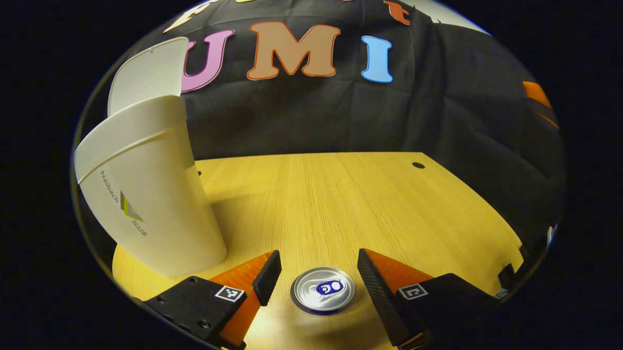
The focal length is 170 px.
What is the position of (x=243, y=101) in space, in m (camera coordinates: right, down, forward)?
(-0.246, -0.297, 0.500)

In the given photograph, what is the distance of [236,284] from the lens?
0.078m

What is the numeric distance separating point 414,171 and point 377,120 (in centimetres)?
30.2

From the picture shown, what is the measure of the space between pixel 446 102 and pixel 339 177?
67.8cm

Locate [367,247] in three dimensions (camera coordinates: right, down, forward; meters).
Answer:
(0.091, 0.135, 0.235)

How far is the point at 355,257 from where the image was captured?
0.220 meters

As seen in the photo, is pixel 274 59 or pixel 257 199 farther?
pixel 274 59

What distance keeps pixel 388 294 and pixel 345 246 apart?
0.606 feet

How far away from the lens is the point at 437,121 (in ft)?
1.826

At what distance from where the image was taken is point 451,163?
0.630 m

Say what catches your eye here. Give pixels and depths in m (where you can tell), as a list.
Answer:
- worktop [350, 196]: 0.360 m
- garbage bin [147, 196]
- pop can [322, 297]

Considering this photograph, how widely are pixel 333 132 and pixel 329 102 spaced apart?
5.79 inches

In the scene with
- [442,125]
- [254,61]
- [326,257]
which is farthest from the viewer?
[442,125]

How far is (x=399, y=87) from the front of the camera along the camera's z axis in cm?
52.5

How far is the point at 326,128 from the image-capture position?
0.636 metres

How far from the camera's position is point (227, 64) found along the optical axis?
0.393 m

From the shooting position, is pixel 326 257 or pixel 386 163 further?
pixel 386 163

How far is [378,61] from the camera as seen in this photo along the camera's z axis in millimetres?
463
